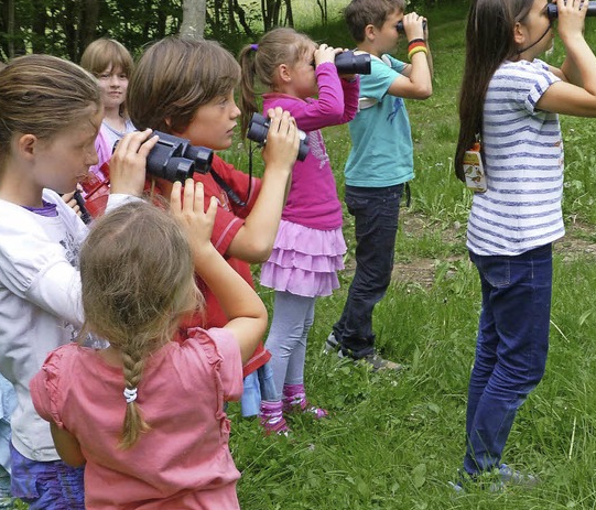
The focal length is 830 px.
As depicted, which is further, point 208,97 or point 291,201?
point 291,201

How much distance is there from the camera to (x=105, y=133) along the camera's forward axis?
145 inches

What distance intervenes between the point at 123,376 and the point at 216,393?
0.19 m

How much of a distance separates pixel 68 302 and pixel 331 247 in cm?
166

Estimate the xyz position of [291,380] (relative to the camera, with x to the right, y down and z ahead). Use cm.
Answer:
(-3, 54, 353)

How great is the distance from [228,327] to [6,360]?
0.56m

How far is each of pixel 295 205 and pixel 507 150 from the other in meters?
0.99

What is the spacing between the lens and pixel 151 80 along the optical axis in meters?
2.19

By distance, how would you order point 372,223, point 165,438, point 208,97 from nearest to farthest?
point 165,438 → point 208,97 → point 372,223

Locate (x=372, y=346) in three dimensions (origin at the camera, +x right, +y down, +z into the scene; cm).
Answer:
(36, 44, 402)

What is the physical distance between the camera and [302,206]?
330 cm

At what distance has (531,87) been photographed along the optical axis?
8.10 ft

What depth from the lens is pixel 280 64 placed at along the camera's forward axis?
3147 millimetres

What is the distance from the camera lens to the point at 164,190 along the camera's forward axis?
82.9 inches

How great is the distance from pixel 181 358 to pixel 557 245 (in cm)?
416

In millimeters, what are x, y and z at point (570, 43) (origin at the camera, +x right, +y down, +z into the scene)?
(848, -659, 2591)

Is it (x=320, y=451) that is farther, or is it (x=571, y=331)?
(x=571, y=331)

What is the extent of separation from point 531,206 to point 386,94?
4.16 feet

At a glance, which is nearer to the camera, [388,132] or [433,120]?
[388,132]

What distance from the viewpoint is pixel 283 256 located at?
3271 millimetres

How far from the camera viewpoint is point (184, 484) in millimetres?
1623

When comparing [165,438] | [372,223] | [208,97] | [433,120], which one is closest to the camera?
[165,438]

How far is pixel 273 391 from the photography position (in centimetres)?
278
